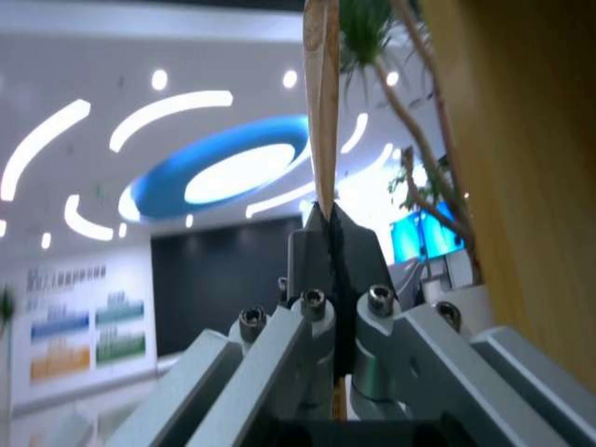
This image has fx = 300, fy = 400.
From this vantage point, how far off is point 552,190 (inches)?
6.7 in

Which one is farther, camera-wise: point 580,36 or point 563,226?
point 580,36

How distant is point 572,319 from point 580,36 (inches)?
5.5 in

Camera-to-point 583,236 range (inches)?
6.7 in

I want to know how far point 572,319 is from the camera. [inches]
6.5 in

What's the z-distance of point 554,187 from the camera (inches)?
6.7 in

